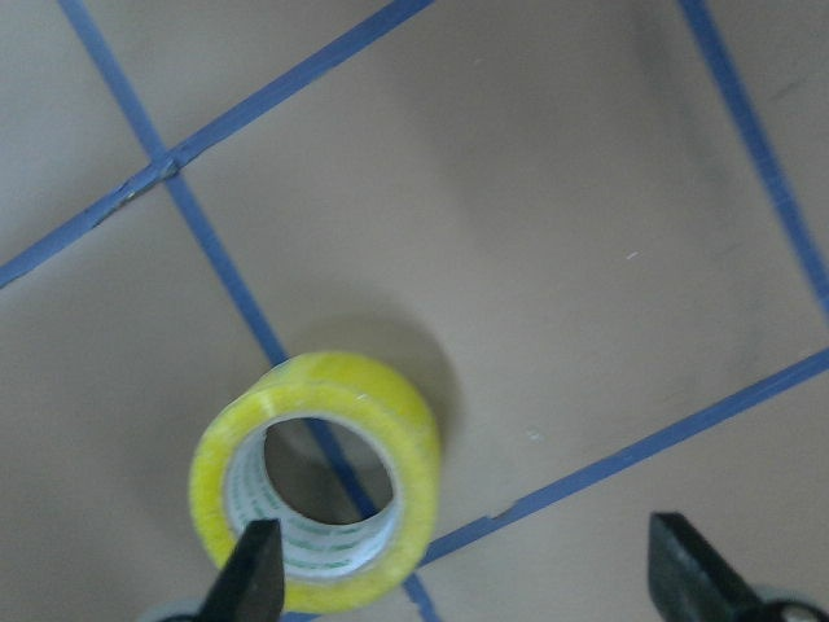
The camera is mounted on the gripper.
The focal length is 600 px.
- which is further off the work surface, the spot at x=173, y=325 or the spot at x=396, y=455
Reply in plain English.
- It's the spot at x=396, y=455.
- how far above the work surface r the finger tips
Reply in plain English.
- I'd estimate 5.6 inches.
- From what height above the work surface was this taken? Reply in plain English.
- It's 11.4 inches up.
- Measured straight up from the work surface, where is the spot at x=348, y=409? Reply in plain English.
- Its height is 2.0 inches.
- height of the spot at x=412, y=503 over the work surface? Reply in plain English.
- Its height is 2.0 inches.
